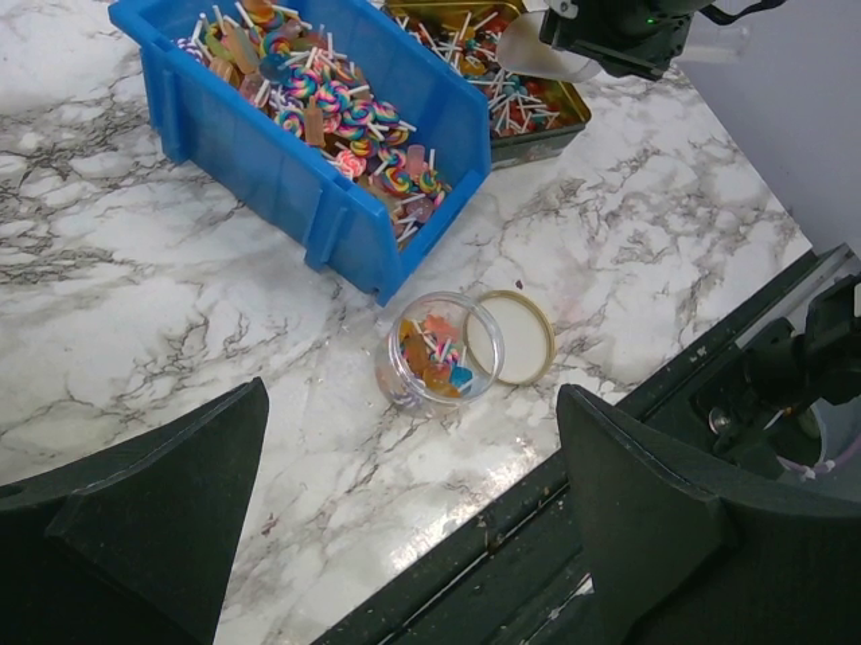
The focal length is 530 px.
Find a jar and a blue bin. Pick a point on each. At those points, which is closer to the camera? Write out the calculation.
Jar: pixel (459, 309), depth ≈ 45.7 cm
Blue bin: pixel (202, 117), depth ≈ 35.1 cm
Compare the depths: 35.1 < 45.7
Closer: blue bin
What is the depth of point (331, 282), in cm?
42.1
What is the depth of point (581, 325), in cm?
49.9
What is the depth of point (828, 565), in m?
0.051
